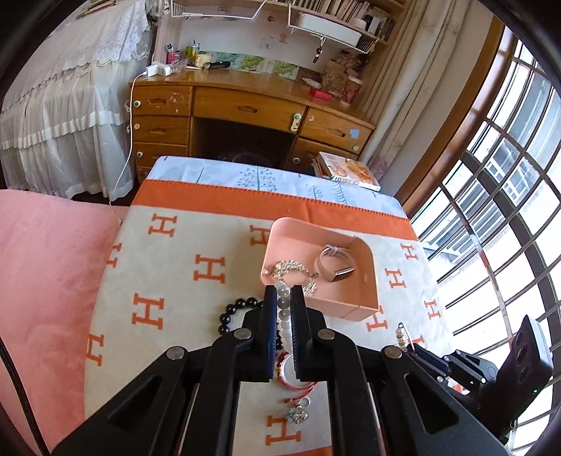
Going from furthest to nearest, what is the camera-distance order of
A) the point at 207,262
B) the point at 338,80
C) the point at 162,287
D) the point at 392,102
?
1. the point at 338,80
2. the point at 392,102
3. the point at 207,262
4. the point at 162,287

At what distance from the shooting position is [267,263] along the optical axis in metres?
0.33

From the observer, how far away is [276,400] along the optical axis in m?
0.21

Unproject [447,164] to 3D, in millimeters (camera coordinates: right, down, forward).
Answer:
(722, -317, 676)

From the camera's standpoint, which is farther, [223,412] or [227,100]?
[227,100]

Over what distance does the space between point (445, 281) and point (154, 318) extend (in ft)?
3.15

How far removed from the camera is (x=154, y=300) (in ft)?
0.82

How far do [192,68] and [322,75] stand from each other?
779mm

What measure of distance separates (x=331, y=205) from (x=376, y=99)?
80.5 centimetres

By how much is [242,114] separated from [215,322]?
87.0 centimetres

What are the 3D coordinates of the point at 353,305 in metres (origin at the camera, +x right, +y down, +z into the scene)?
(0.102, 0.092, 0.273)

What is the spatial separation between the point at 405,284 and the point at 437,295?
114 millimetres

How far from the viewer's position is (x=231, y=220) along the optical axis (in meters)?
0.37

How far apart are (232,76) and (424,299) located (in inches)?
46.09

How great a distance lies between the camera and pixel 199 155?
42.60 inches

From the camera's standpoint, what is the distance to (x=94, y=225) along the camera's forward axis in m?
0.41

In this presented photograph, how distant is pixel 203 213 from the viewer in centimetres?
36.3

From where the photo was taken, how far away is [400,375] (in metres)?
0.05

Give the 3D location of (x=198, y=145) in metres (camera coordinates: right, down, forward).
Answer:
(-0.428, -0.493, 1.015)

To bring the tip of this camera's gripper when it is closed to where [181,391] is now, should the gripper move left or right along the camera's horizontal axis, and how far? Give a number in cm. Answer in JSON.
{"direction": "left", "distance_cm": 3.0}

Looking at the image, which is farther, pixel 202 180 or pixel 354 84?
pixel 354 84

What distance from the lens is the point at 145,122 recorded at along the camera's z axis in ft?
2.56

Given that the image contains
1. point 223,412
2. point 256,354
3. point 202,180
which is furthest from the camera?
point 202,180

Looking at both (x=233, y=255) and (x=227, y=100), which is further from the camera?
(x=227, y=100)

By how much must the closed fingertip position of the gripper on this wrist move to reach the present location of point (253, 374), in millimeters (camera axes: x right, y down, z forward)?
(-9, 13, -66)

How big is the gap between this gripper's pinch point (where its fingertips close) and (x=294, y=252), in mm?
233

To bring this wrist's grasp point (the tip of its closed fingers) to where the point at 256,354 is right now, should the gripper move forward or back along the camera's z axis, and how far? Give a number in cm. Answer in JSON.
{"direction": "back", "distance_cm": 6.0}
